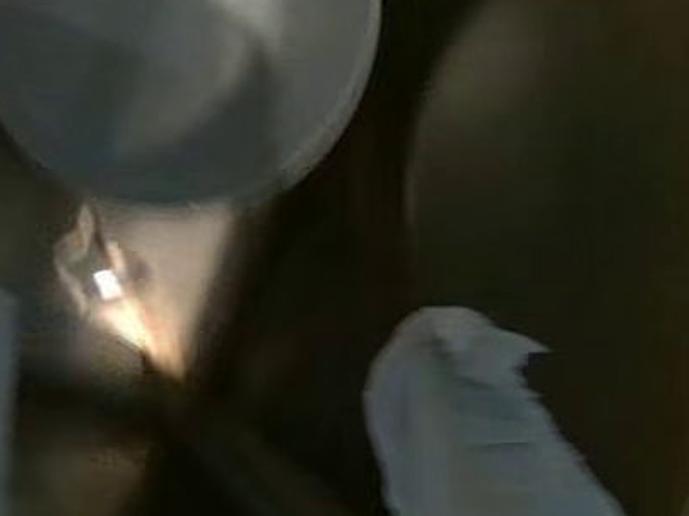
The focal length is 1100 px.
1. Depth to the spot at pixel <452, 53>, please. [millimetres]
329 millimetres
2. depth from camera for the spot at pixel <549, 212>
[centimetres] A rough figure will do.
28 centimetres
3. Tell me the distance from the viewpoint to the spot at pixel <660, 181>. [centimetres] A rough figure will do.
25 centimetres
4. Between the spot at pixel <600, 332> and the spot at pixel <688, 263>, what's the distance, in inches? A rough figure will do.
1 inch
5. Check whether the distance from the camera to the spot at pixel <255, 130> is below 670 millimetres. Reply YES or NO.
YES
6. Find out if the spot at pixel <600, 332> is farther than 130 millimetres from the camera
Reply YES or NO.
YES
